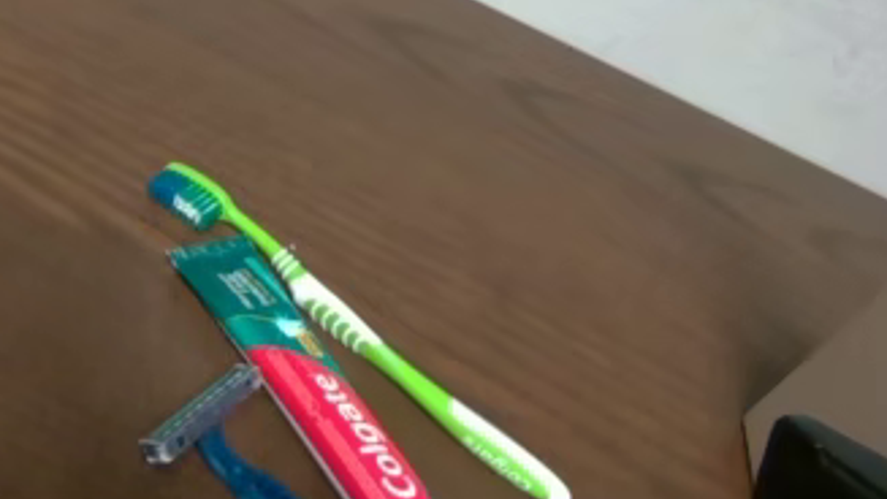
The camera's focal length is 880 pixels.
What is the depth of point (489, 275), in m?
0.38
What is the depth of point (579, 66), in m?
0.58
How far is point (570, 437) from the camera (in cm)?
32.3
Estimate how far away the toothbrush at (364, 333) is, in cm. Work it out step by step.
Actual size ≈ 18.4 cm
Edges: (160, 170), (569, 497)
Size in pixels = √((569 - 160)² + (497 - 170)²) = 524 px
Distance from the camera = focal length · actual size / size in pixels = 880 · 18.4 / 524 = 30.9 cm
